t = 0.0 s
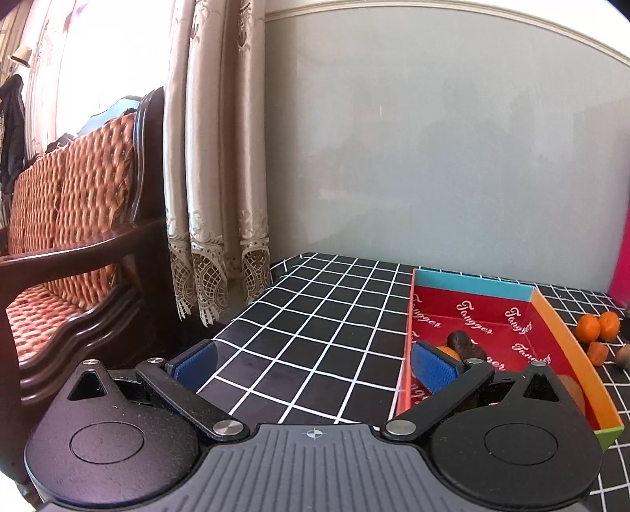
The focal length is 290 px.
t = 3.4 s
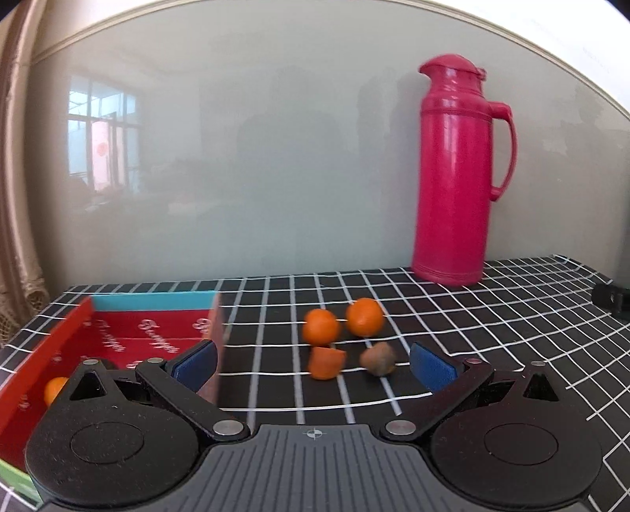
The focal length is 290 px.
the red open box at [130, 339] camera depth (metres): 0.294
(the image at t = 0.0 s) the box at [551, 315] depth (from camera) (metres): 0.239
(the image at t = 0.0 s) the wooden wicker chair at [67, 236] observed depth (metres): 0.648
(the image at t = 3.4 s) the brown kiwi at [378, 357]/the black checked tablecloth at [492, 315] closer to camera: brown kiwi
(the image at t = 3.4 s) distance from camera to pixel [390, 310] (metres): 0.377
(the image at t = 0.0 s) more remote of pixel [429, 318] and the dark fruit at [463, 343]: pixel [429, 318]
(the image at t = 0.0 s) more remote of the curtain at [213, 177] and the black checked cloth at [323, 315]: curtain
